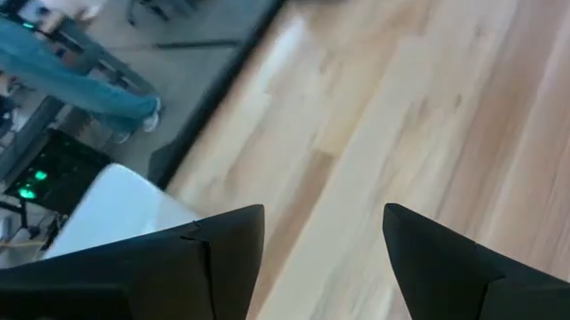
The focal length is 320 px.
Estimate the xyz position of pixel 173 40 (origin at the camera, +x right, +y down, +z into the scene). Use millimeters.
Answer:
(-1124, -1200, 3245)

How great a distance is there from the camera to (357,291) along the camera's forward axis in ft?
0.755

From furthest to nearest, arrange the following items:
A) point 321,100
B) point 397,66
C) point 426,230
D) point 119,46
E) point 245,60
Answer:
point 119,46, point 245,60, point 321,100, point 397,66, point 426,230

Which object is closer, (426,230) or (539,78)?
(426,230)

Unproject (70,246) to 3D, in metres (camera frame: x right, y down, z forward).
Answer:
(-0.234, 0.095, 0.351)

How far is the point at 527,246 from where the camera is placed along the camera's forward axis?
189 millimetres

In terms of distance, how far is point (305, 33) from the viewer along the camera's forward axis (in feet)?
1.423

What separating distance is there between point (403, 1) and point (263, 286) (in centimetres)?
33.8

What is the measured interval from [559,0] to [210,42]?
2762mm

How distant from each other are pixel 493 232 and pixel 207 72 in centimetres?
251.4

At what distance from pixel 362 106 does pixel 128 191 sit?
27.4 cm

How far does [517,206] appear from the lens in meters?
0.202

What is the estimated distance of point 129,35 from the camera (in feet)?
13.308

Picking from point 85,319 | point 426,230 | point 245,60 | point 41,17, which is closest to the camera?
point 85,319

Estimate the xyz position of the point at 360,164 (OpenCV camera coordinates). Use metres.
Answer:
(0.067, 0.004, 0.283)

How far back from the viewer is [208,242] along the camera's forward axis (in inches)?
2.66

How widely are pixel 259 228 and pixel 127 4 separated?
5.251 m

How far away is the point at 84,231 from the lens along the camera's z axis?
14.07 inches

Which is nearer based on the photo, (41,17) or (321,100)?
(321,100)

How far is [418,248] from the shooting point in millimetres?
79

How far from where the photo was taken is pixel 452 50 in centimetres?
29.0

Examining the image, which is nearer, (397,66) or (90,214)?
(397,66)

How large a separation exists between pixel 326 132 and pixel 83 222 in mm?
284
